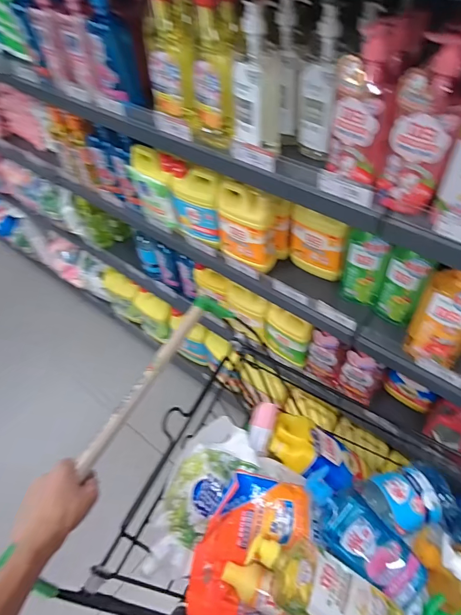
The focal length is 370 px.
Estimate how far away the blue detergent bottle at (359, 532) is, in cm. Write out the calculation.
Edges: (306, 483), (422, 604)
Actual size ≈ 29.1 cm
Size in the image = √((422 − 306)² + (604 − 483)²) = 168 px
Distance = focal length × actual size / size in the image = 370 × 29.1 / 168 = 64.1 cm
